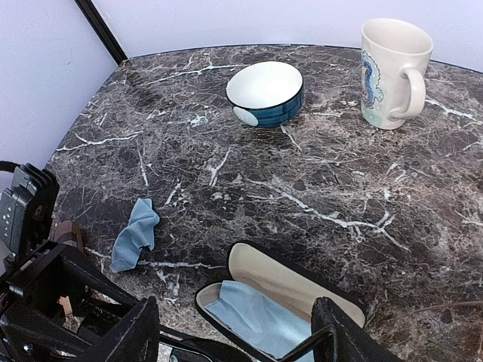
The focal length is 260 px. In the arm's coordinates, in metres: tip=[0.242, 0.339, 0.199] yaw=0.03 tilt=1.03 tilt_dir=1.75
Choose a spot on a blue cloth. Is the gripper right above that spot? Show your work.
Blue cloth: pixel (136, 237)
Where the gripper would land: (278, 321)
Offset right in the image ≈ -0.183 m
Offset up in the image ≈ 0.109 m
Image right, in the arm's axes = (cos(yaw), sin(yaw)) = (cos(0.03), sin(0.03)) = (1.000, 0.030)
Image up, in the arm's axes = (-sin(yaw), cos(yaw)) = (-0.030, 1.000)
Move = offset right * image right + offset up * image up = -0.183 * (1.000, 0.030) + 0.109 * (-0.030, 1.000) = (-0.186, 0.104) m
New position = tip + move = (0.242, 0.339) + (-0.186, 0.104) = (0.056, 0.443) m
Length of the move = sqrt((-0.186)^2 + 0.104^2) = 0.213 m
Lined up (within 0.02 m)? 0.213 >= 0.02, so no
